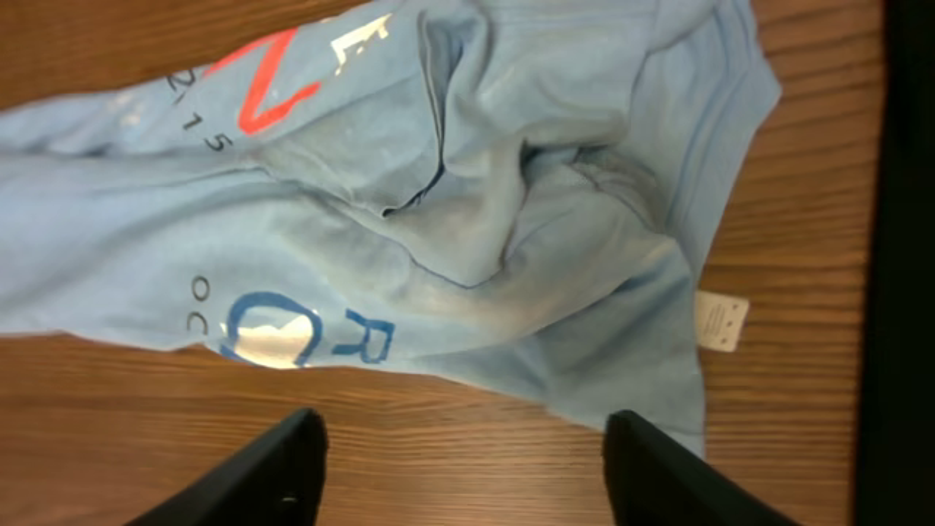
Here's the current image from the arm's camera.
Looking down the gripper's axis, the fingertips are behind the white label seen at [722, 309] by 11.8 cm.
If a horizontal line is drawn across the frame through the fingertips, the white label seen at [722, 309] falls above it.
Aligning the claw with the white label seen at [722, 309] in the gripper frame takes 11.9 cm right and 3.9 cm down.
